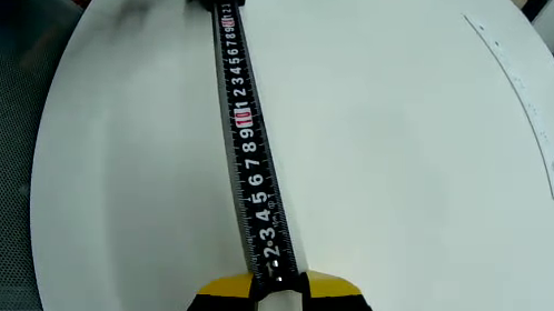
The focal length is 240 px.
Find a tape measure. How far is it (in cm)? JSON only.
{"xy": [257, 196], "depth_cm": 12.0}
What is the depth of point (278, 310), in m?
0.119
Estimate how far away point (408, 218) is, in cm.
13.7
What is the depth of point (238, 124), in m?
0.132
